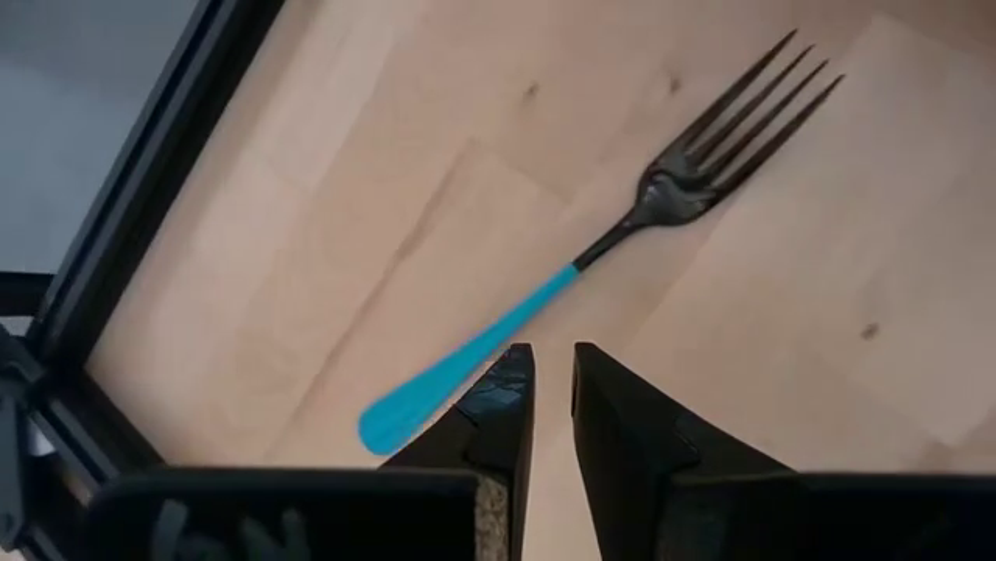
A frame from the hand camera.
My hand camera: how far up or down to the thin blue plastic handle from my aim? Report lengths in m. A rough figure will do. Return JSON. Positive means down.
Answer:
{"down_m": 0.07}
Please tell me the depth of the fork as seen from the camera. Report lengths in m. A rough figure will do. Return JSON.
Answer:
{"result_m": 0.18}
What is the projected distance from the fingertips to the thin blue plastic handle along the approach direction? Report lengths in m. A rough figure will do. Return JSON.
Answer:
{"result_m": 0.08}
